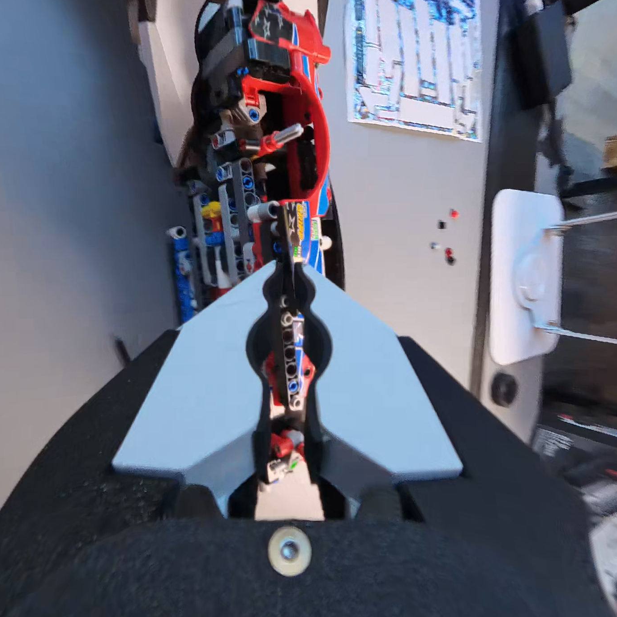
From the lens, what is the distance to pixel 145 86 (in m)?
0.233

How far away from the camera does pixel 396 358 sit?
0.089 m

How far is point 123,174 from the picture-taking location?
0.231 m

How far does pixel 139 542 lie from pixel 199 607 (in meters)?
0.012

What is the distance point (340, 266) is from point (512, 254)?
14.46 inches

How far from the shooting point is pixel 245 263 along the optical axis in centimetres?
17.0

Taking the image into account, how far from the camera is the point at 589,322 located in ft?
7.373

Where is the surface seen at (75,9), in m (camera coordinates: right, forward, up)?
(-0.143, 0.209, 0.184)

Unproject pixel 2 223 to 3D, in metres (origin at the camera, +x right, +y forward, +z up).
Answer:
(-0.177, 0.199, 0.050)

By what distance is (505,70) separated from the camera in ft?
1.469

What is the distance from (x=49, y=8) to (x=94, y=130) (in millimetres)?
70

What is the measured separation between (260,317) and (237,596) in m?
0.064

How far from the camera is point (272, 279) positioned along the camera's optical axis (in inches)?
4.78

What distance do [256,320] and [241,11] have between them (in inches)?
5.32

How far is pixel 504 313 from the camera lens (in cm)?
48.2

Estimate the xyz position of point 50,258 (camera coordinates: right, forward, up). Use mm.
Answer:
(-158, 213, 31)

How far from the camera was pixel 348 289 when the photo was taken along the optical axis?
34.2cm

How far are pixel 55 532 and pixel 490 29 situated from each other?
1.901 feet
